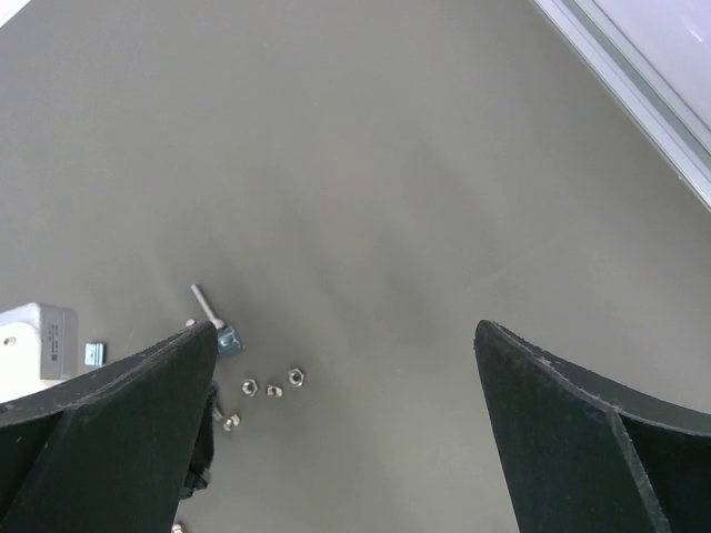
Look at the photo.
In the camera image, with column numbers increasing leftward, does the small nut seen at (x=294, y=378) have a smaller or larger column number than the gripper?

larger

Which half of the photo would a careless crop have to discard to lose the screw seen at (x=203, y=302), left or right?

left

Judging by the camera image, is 'the gripper is not to the left of the screw seen at (x=203, y=302)' false or true?

true

